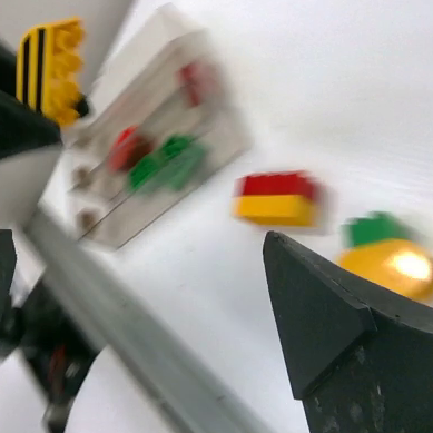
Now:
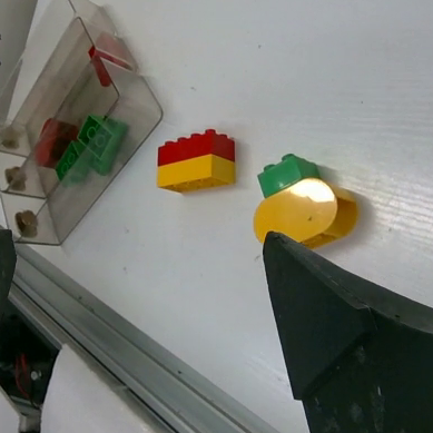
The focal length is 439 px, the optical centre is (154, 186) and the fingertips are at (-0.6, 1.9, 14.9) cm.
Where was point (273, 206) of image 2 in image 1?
[354, 258]
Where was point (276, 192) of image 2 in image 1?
[360, 245]
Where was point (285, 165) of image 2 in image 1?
[373, 221]
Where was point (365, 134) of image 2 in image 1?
out of view
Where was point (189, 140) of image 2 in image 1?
[273, 177]
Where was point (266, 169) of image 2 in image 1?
[352, 221]
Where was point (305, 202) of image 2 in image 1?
[390, 261]
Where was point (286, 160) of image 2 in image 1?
[375, 217]
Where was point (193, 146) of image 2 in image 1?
[276, 183]
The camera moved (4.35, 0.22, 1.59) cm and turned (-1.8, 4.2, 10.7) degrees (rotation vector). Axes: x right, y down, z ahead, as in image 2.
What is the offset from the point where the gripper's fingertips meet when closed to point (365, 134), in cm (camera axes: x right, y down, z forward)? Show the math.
Match in image 1: out of view, so can't triangulate
Depth by eye ≈ 29.4 cm
Right of the camera ≈ 14.3 cm
Down from the camera ≈ -3.5 cm
From the fingertips = (right, down, depth) - fingertips = (14.3, -3.5, 29.4) - (-0.6, 1.9, 14.9) = (14.9, -5.4, 14.5) cm
If I closed now, would that point be between the fingertips? no
